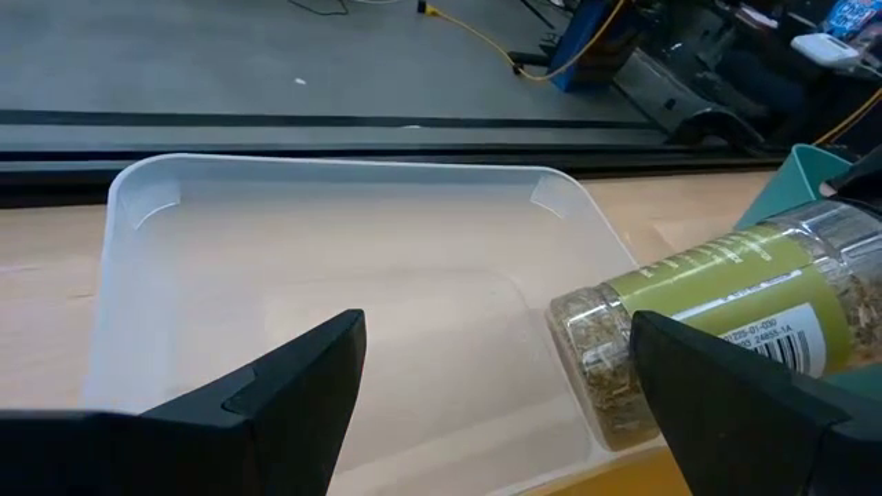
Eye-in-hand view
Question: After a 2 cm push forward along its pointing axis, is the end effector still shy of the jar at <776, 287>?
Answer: no

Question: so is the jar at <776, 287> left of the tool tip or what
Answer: no

